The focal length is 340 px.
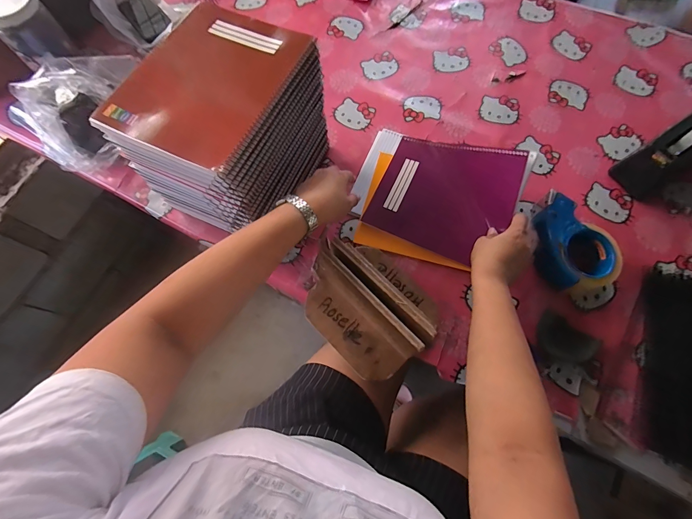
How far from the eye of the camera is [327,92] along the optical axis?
28.14 inches

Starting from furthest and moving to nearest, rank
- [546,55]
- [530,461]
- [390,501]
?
[546,55], [530,461], [390,501]

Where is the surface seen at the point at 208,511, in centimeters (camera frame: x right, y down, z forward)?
(-9.0, 16.4, 21.9)

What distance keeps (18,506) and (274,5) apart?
0.990 metres

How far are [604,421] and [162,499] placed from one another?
0.576 m

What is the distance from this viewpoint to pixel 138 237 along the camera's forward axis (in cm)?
118.4

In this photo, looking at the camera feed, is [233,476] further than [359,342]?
No

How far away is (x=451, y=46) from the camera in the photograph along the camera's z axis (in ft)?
2.472

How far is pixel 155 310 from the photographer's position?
32.5cm

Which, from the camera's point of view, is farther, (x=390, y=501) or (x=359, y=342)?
(x=359, y=342)

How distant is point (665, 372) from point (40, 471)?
0.731 meters

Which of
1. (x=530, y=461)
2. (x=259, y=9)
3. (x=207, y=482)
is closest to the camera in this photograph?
(x=207, y=482)

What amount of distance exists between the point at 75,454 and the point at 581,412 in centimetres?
60.2

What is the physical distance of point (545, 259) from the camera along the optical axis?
556mm

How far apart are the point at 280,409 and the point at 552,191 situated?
22.21 inches

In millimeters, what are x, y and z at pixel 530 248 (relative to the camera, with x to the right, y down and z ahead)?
(271, -17, 495)

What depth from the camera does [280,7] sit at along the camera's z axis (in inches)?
32.14

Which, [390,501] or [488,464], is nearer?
[390,501]

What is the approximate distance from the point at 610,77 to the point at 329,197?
704 millimetres

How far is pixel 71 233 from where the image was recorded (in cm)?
106.6

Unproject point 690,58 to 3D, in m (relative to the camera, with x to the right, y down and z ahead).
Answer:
(0.731, -0.428, 0.712)

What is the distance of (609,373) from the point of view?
509 millimetres

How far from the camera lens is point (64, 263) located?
3.447ft
